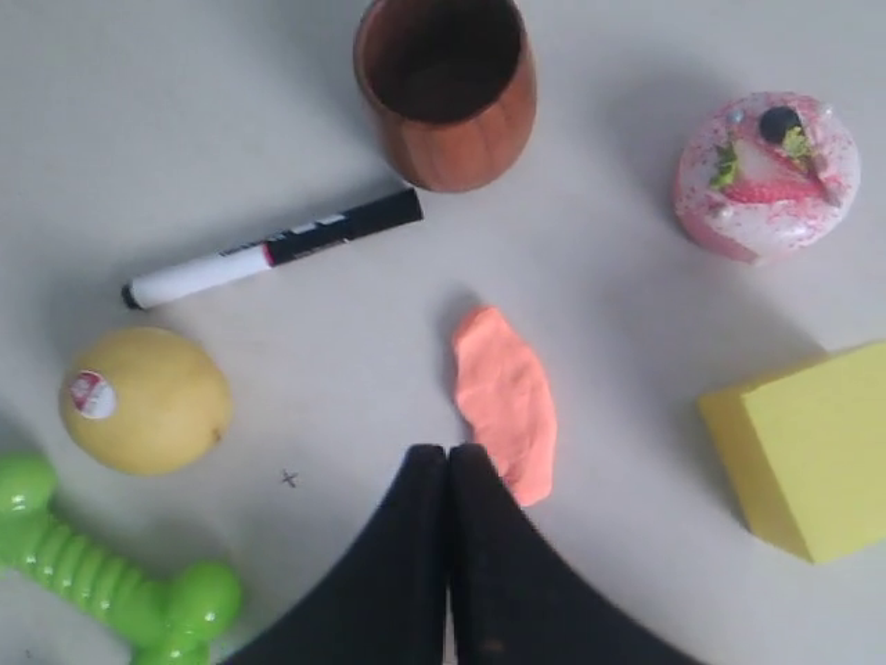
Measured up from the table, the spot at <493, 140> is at 59 millimeters.
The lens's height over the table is 308 millimeters.
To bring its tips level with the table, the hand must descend 185 millimeters.
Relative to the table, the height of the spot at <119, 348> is 52 millimeters.
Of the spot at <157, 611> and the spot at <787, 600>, the spot at <787, 600> is lower.
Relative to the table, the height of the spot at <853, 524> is 60 millimeters.
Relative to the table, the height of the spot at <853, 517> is 60 millimeters.
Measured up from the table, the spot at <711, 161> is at 41 millimeters.
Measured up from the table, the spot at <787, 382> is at 60 millimeters.
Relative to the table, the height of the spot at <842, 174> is 41 millimeters.
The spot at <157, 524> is 0 millimeters above the table.
